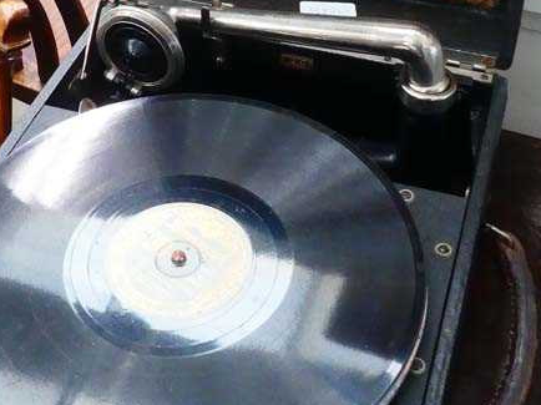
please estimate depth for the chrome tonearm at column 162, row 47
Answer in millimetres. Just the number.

870

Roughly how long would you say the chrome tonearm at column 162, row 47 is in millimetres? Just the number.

219

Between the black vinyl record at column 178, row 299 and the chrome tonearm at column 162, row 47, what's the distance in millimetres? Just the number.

201

